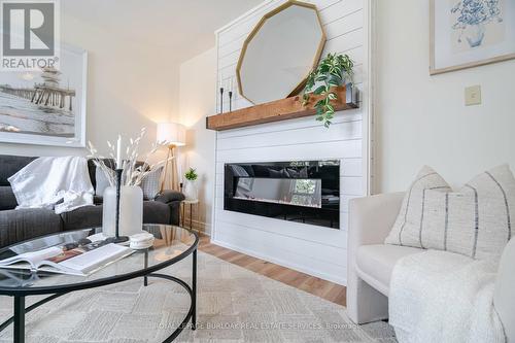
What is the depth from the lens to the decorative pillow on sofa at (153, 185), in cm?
249.0
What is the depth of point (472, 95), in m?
1.432
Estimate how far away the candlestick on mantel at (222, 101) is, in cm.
261.6
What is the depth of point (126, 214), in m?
1.285
